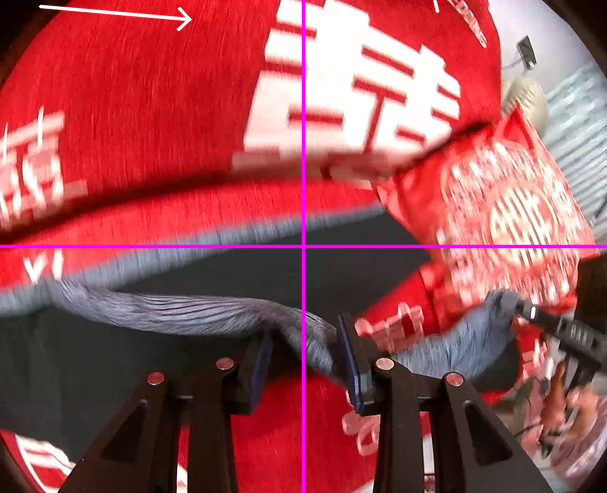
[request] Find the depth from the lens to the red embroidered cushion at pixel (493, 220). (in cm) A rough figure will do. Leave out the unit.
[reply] 28
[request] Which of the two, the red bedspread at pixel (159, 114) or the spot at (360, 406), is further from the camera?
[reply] red bedspread at pixel (159, 114)
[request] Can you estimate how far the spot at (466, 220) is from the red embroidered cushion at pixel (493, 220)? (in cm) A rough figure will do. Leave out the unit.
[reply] 5
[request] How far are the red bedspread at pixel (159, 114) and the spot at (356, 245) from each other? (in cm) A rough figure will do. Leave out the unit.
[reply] 28
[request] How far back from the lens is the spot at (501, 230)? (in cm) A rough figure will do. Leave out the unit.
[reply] 27
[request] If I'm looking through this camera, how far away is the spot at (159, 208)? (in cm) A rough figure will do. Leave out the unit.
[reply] 22
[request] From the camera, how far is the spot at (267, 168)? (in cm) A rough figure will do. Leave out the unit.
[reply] 28
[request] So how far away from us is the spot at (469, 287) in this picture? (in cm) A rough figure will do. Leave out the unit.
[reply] 30
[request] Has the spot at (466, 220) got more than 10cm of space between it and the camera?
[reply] Yes
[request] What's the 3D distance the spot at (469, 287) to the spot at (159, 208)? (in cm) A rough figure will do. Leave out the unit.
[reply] 44
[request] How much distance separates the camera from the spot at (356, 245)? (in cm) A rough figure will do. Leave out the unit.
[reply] 31
